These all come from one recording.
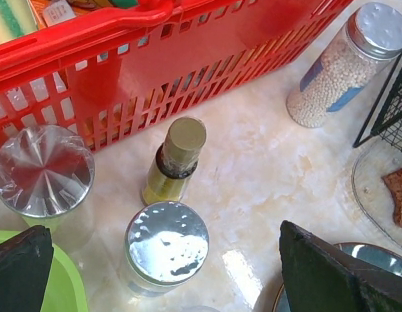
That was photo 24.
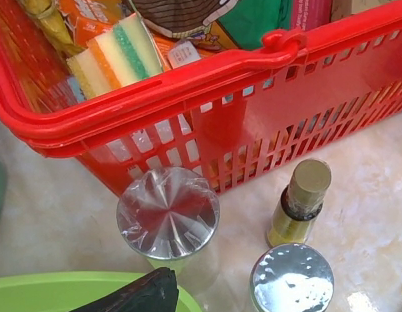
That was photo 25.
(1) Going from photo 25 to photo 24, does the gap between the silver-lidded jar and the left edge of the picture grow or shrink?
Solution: shrink
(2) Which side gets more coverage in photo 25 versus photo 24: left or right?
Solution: left
